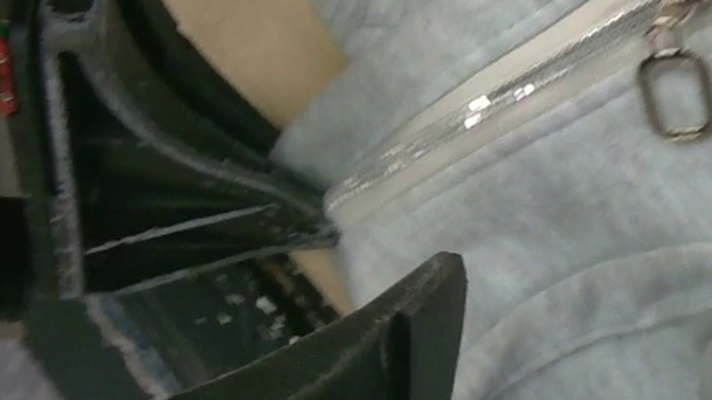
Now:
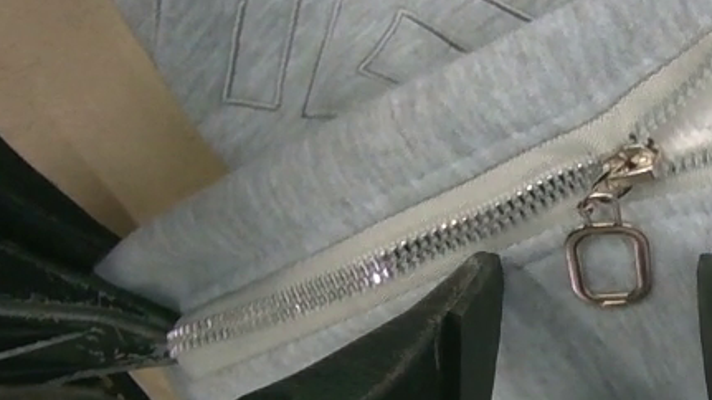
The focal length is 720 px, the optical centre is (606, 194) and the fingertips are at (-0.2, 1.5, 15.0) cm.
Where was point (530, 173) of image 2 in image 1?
[602, 14]
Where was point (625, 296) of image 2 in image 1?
[698, 129]
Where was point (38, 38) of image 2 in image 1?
out of view
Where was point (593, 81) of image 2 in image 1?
out of view
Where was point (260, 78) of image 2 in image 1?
[389, 1]
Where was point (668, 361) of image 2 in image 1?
out of view
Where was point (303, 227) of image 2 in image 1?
[418, 84]
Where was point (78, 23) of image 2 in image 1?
out of view
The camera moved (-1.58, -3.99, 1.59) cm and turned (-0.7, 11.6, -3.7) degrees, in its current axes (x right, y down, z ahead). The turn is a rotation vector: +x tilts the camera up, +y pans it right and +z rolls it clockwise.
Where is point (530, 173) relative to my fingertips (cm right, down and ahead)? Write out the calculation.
Same point in image 1: (602, 14)
Lens distortion: small
Without the rotation = (602, 14) rotated by (0.7, -11.6, 3.7) degrees = (466, -4)
Parallax in y = -4 - 173 = -177 px
Pixels from centre = -4 - 194 = -198 px
Depth = (focal length · move down - pixels from centre · move ahead) / parallax = (720 · (-3.99) - (-198) · 1.59) / (-177) = (-2872.8 - (-314.82)) / (-177) = -2557.98 / (-177) = 14.5 cm
Right of the camera = (x - centre x) · depth / focal length = (530 - 606) · 14.5 / 720 = -1.5 cm
Down from the camera = (y - centre y) · depth / focal length = (173 - 194) · 14.5 / 720 = -0.4 cm
Offset = (right, down, depth) - fingertips = (-1.5, -0.4, 14.5) - (-0.2, 1.5, 15.0) = (-1.3, -1.9, -0.5) cm
Would closing now pinch that exact spot? maybe
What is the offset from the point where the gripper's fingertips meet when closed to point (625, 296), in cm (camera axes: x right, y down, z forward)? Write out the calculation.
Same point in image 1: (698, 129)
Lens distortion: small
Without the rotation = (698, 129) rotated by (0.7, -11.6, 3.7) degrees = (556, 122)
Parallax in y = 122 - 296 = -174 px
Pixels from centre = 122 - 194 = -72 px
Depth = (focal length · move down - pixels from centre · move ahead) / parallax = (720 · (-3.99) - (-72) · 1.59) / (-174) = (-2872.8 - (-114.48)) / (-174) = -2758.32 / (-174) = 15.9 cm
Right of the camera = (x - centre x) · depth / focal length = (625 - 606) · 15.9 / 720 = 0.4 cm
Down from the camera = (y - centre y) · depth / focal length = (296 - 194) · 15.9 / 720 = 2.3 cm
Offset = (right, down, depth) - fingertips = (0.4, 2.3, 15.9) - (-0.2, 1.5, 15.0) = (0.6, 0.8, 0.9) cm
Would closing now pinch that exact spot? maybe
